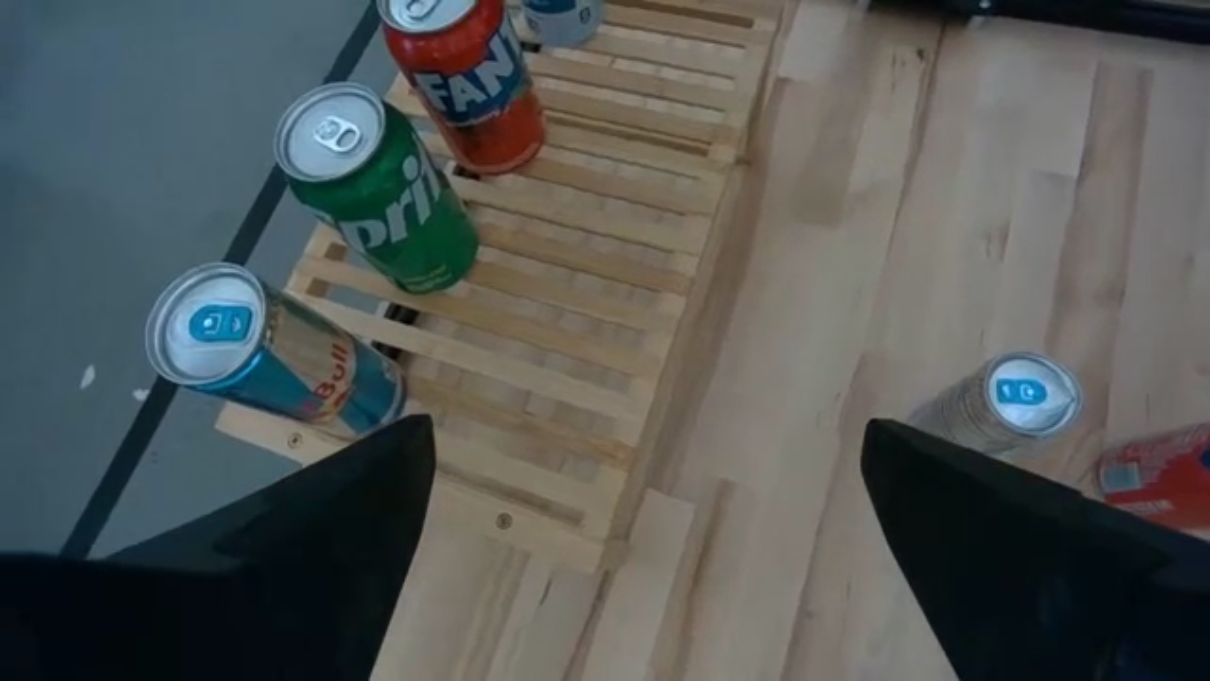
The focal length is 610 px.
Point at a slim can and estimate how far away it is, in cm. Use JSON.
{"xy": [241, 343], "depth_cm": 23.8}
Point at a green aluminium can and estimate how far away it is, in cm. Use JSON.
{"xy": [354, 161], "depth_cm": 27.1}
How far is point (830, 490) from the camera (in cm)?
47.8
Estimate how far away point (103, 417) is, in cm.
151.0
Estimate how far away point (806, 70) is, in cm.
60.1
